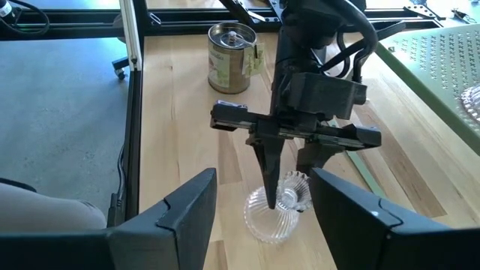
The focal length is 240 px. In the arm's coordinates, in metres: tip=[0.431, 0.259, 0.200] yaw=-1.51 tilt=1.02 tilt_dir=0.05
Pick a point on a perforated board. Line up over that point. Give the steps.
Perforated board: at (432, 55)
Where the gripper would land: (249, 264)
Gap right in the picture ≈ 0.216 m
Gap up in the picture ≈ 0.202 m
Picture right, in the arm's axes = (cos(yaw), sin(yaw)) = (cos(-1.51), sin(-1.51)) = (0.061, -0.998)
Picture up, in the arm's axes = (-sin(yaw), cos(yaw)) = (0.998, 0.061)
Move = gap right × picture right + gap up × picture up = 0.216 × (0.061, -0.998) + 0.202 × (0.998, 0.061) = (0.215, -0.203) m
Goal = tip + move = (0.431, 0.259) + (0.215, -0.203) = (0.646, 0.056) m
Length of the move = √(0.215² + (-0.203)²) = 0.296 m
Lined up to begin with (within 0.02 m)? 0.296 ≥ 0.02, so no
